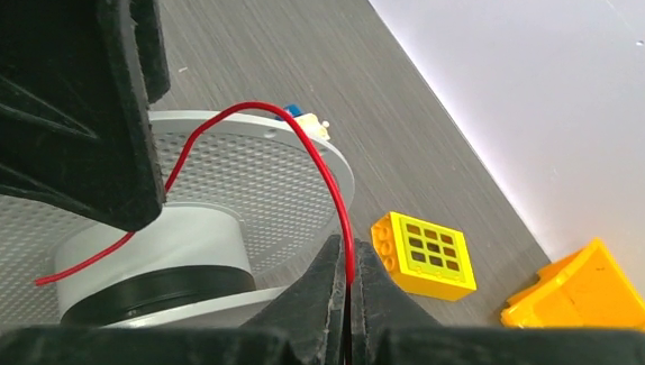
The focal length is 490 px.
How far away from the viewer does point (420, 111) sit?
645 millimetres

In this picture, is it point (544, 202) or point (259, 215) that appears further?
point (544, 202)

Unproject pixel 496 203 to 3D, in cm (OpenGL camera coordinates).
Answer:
(22.9, -2.8, -62.4)

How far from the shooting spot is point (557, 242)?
24.93 inches

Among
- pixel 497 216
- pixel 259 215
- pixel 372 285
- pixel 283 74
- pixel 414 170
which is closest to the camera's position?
pixel 372 285

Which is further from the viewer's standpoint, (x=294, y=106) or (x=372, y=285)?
(x=294, y=106)

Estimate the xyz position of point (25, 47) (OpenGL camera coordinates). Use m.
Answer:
(-0.058, 0.027, -0.100)

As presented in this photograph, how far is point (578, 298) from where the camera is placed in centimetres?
57.1

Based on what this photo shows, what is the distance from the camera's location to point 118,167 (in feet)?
0.412

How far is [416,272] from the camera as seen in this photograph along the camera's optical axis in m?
0.421

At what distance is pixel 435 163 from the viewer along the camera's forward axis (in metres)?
0.594

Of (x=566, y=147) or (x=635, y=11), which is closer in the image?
(x=635, y=11)

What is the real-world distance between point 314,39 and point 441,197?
244 mm

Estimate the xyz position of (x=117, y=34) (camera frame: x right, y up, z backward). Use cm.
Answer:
(-3.9, 2.8, -9.6)

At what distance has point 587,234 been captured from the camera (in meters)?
0.608

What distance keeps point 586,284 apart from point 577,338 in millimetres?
620

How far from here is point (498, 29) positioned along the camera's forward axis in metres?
0.639

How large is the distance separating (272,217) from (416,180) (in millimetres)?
342

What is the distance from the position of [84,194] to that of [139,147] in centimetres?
2.2

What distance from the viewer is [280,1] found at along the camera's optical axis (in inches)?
23.63

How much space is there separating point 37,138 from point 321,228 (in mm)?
165

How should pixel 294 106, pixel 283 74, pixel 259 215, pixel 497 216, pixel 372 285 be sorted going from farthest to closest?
pixel 497 216, pixel 283 74, pixel 294 106, pixel 259 215, pixel 372 285
